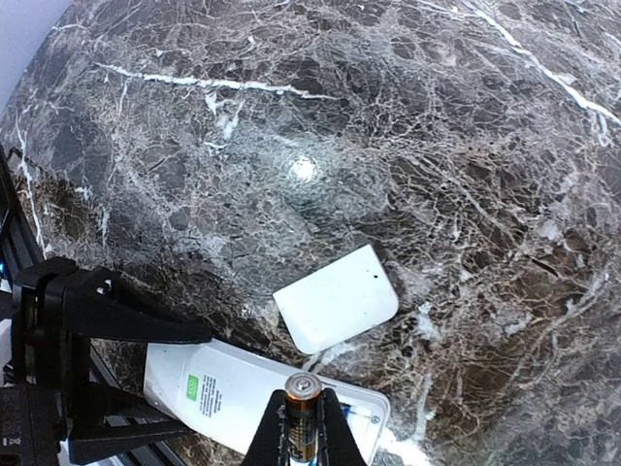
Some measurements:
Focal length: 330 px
Tell me which of the spot at pixel x=113, y=365 and the spot at pixel x=457, y=258 sits nearer to the lens.
spot at pixel x=457, y=258
How far from the camera would you say the spot at pixel x=291, y=71 is (cm)? Number only.
19.5
Between the spot at pixel x=149, y=149 and the spot at pixel x=116, y=79, what's closest to the camera?
spot at pixel x=149, y=149
